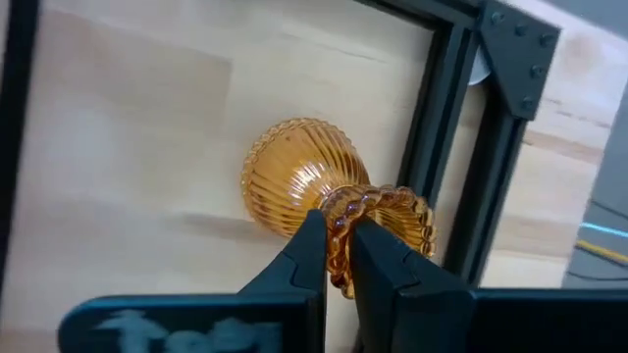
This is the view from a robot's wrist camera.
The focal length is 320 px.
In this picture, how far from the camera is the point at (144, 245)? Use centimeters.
The point at (144, 245) is at a depth of 17.5 cm.
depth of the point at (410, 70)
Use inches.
From the lens, the point at (410, 70) is about 8.1 in away.
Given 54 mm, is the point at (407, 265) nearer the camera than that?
no
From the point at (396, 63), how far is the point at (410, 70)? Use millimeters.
Taking depth into account, the point at (396, 63) and the point at (410, 70) are 11 mm apart.
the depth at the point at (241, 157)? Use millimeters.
The depth of the point at (241, 157) is 183 mm.
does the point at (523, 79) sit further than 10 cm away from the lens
yes
